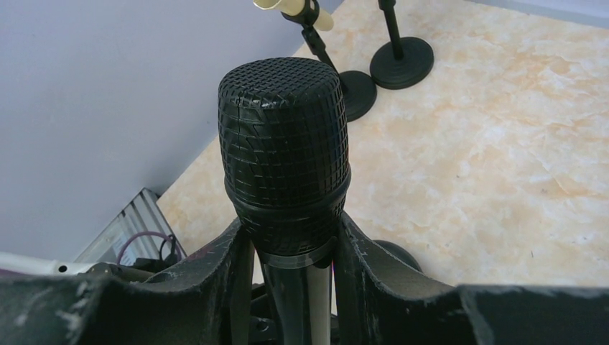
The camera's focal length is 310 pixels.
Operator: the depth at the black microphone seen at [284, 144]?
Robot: About 9.1 centimeters from the camera.
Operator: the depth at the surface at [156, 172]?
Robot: About 71.7 centimeters from the camera.
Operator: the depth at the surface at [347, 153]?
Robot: About 10.9 centimeters from the camera.
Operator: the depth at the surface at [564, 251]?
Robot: About 35.4 centimeters from the camera.
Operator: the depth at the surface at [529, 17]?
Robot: About 50.4 centimeters from the camera.
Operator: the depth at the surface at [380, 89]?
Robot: About 56.5 centimeters from the camera.
